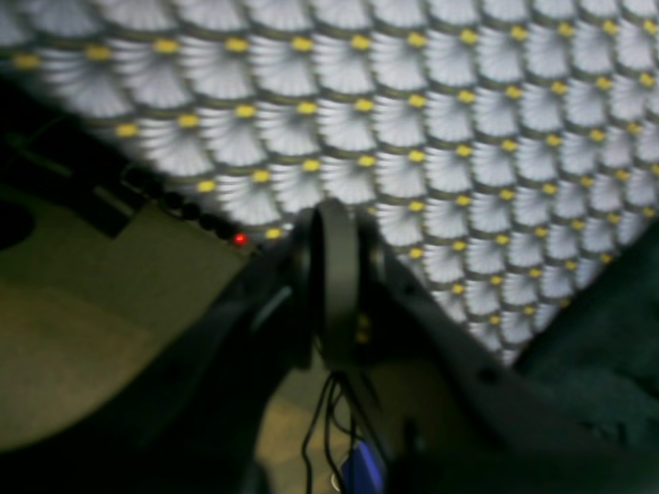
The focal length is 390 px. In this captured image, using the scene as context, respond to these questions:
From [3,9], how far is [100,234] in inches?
32.35

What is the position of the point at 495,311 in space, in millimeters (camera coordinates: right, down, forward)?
(104, 41, 244)

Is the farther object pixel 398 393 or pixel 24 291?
pixel 24 291

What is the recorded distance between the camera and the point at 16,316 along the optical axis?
0.87 m

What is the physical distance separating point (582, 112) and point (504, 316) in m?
0.13

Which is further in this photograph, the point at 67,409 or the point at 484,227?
the point at 67,409

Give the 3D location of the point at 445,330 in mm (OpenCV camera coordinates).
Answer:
(22, 16, 73)

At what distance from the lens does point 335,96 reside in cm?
18.1

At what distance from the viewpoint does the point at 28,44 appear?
14.4cm

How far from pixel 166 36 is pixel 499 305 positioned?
0.749 feet

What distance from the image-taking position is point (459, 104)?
19.7 centimetres

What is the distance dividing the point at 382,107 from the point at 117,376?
1.02 meters

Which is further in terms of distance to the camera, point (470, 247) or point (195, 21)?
point (470, 247)

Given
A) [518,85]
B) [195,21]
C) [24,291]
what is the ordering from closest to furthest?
1. [195,21]
2. [518,85]
3. [24,291]

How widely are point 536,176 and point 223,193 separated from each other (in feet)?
0.56

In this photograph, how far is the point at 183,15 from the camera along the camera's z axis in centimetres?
15.6

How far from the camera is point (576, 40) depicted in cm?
20.2

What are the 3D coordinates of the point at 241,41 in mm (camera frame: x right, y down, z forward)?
(-37, -87, 164)

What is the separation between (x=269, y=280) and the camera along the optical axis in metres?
0.09

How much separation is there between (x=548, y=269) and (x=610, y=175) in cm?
6.6

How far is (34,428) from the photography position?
940 millimetres

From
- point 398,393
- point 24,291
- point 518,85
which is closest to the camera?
point 398,393

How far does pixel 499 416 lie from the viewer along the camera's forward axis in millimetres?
56
